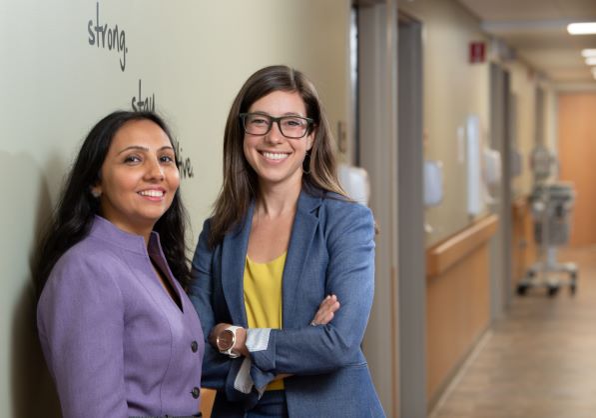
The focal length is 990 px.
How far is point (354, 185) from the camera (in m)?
3.967
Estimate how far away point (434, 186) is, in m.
5.852
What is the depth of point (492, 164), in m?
8.496
